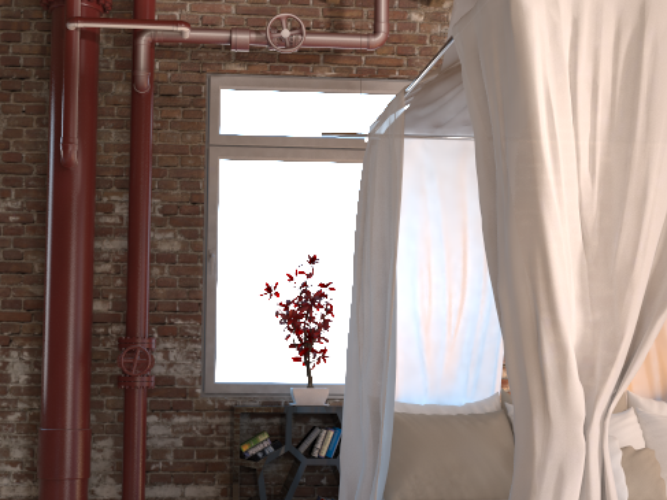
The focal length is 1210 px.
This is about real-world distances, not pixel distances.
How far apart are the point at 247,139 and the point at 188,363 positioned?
1.30 meters

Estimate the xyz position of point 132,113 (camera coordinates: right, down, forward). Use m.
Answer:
(-1.07, -0.73, 6.39)

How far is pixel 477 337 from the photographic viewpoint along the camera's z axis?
17.8 feet

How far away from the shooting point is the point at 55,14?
6.34m

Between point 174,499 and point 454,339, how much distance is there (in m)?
1.97

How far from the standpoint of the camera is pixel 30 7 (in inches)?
260

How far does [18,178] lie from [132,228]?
0.73 meters

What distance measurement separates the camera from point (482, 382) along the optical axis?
5.44 m

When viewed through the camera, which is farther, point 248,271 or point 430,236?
point 248,271

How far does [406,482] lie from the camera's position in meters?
4.96

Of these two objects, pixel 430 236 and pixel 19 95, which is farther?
pixel 19 95

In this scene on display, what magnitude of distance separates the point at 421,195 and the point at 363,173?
303 millimetres

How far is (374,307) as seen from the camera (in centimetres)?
500

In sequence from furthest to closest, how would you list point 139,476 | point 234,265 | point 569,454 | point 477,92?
point 234,265
point 139,476
point 477,92
point 569,454

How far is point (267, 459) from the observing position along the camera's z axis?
6225 mm

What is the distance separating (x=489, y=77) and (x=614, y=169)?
0.45 metres

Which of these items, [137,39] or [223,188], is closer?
[137,39]

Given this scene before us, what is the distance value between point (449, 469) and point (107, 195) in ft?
8.55

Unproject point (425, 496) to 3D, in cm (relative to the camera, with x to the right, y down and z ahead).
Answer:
(38, 101, 496)

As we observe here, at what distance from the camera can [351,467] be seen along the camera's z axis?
5285 millimetres

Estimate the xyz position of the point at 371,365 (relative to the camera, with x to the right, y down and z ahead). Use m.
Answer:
(0.16, 0.48, 5.01)

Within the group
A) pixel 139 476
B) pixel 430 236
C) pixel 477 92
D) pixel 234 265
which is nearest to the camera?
pixel 477 92

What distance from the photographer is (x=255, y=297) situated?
6.70 metres
